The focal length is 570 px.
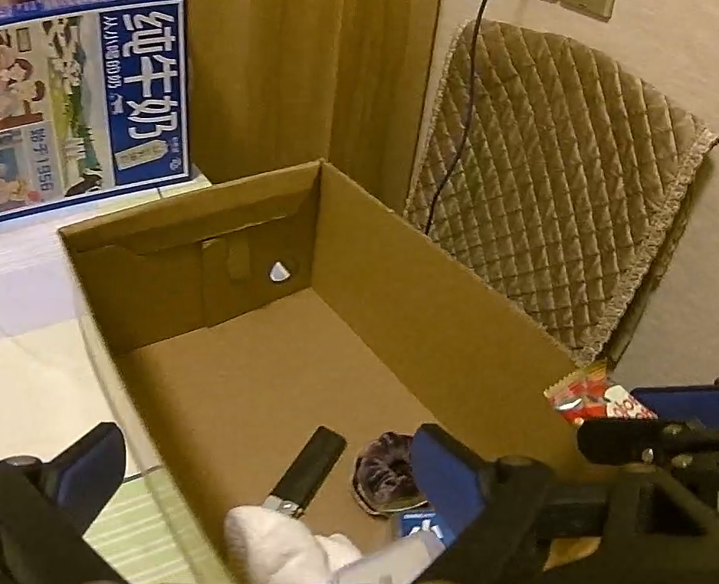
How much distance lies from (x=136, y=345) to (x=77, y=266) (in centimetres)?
9.8

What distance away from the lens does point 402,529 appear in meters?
0.33

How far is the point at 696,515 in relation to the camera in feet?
0.25

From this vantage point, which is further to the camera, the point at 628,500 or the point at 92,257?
the point at 92,257

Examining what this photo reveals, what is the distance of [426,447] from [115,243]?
0.30m

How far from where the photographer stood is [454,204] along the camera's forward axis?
886mm

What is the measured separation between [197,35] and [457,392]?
539 millimetres

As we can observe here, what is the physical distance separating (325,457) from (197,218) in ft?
0.63

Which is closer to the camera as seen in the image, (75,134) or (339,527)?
(339,527)

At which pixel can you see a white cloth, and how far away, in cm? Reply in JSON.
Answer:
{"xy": [286, 543], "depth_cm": 28.9}

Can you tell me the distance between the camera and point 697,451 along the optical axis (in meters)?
0.15

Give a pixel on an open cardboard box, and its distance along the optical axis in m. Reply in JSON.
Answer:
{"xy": [447, 298], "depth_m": 0.379}

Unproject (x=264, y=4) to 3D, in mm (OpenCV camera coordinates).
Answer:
(-115, -381, 685)

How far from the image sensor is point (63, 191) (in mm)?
570

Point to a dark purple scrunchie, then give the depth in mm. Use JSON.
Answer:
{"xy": [385, 470], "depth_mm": 349}

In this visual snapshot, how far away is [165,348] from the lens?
44.1 centimetres

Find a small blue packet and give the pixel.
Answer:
(418, 523)

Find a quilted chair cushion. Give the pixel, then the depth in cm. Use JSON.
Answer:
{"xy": [554, 191], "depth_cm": 74.2}

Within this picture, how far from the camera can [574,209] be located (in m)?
0.72

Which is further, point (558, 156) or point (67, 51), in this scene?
point (558, 156)

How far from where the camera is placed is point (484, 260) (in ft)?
2.83

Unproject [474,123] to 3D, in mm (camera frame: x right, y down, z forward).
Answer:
(176, -249, 823)

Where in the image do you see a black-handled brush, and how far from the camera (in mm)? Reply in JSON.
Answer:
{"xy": [310, 470], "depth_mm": 368}
